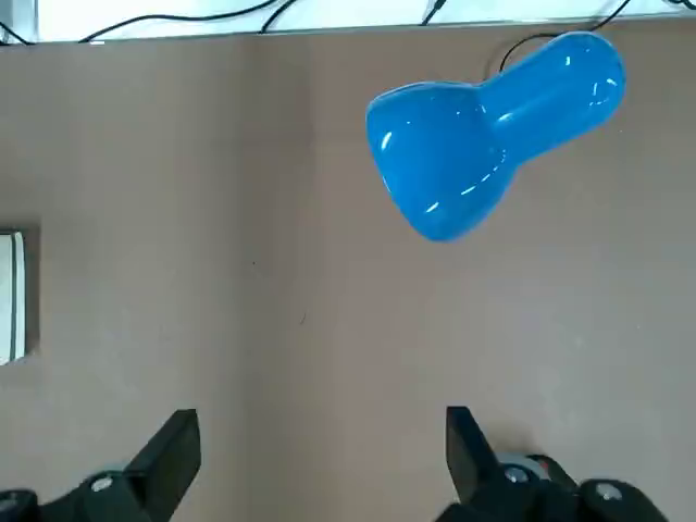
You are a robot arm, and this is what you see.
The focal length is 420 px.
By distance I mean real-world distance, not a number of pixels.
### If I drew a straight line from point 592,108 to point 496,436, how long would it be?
approx. 46.6 cm

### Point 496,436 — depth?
approx. 55.9 cm

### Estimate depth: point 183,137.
approx. 55.4 cm

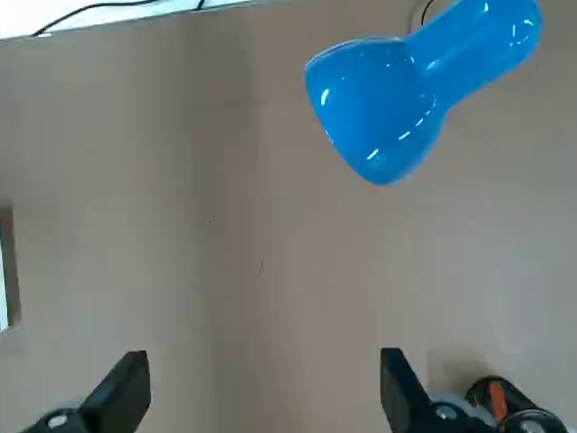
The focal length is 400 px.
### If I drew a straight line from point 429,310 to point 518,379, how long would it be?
approx. 16.1 cm

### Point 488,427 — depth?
approx. 9.7 cm

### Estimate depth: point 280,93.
approx. 55.5 cm

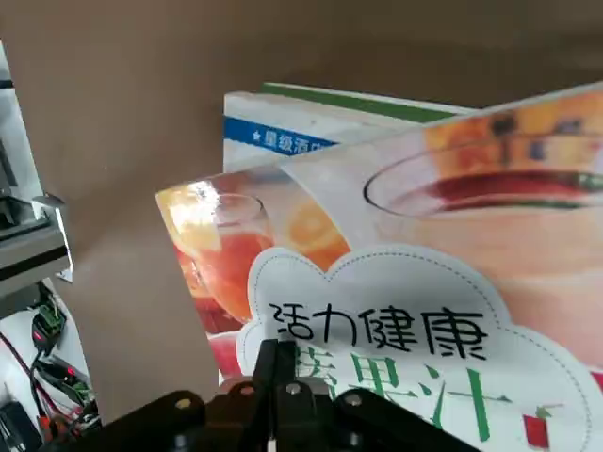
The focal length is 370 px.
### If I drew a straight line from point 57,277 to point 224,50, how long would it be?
approx. 28.7 cm

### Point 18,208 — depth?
approx. 36.6 cm

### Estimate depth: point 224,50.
approx. 18.3 cm

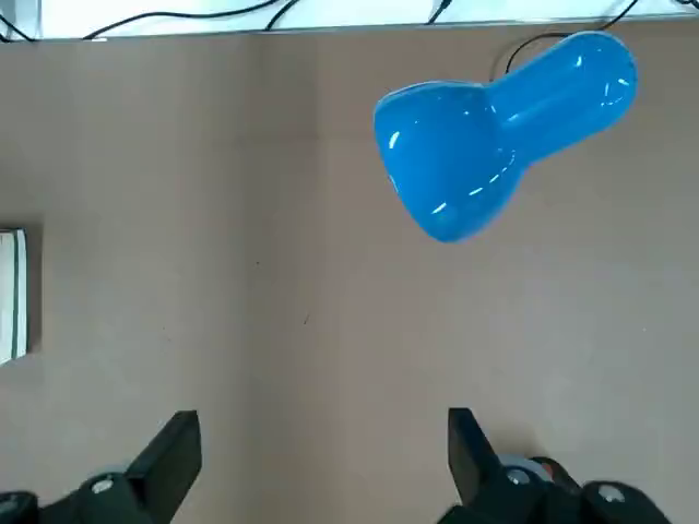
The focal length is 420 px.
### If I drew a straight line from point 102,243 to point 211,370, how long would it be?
approx. 22.3 cm

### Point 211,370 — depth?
approx. 56.2 cm

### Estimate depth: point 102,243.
approx. 56.0 cm

